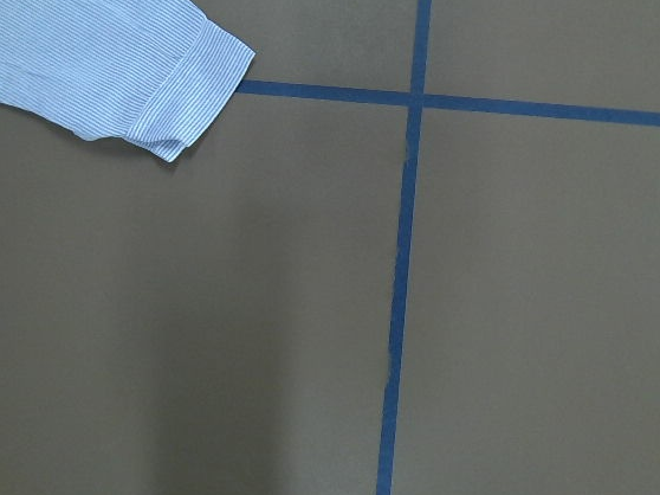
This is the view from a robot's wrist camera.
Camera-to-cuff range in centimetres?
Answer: The range from the camera to the cuff is 39.3 cm.
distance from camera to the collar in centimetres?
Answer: I can't spot any collar.
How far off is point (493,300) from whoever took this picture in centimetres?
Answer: The camera is separated from point (493,300) by 38.4 cm.
